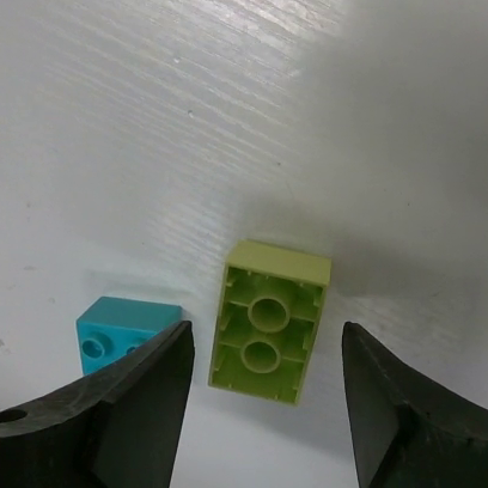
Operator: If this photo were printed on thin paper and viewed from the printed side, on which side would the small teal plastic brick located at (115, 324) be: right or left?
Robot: left
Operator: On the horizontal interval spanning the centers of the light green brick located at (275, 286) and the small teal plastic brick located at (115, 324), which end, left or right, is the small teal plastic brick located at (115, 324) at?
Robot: left
